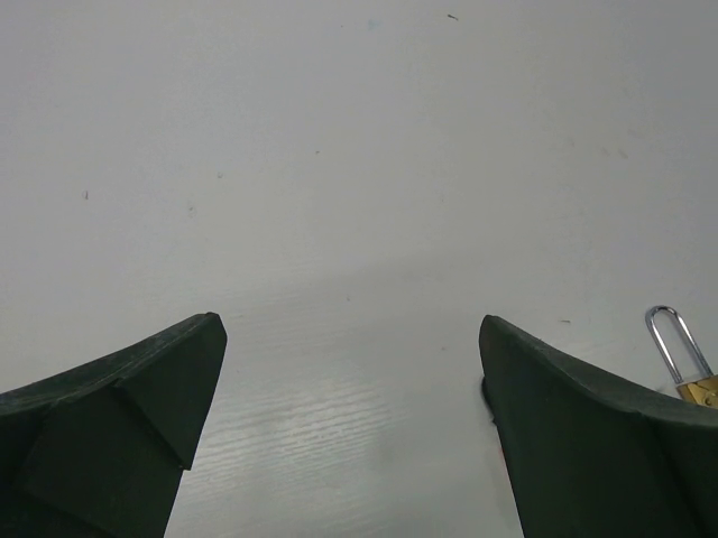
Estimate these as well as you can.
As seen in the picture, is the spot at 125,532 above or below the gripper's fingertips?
below
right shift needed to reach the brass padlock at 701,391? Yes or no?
yes
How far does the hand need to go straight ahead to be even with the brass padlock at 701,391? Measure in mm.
~38 mm
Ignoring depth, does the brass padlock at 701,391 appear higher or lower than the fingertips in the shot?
lower
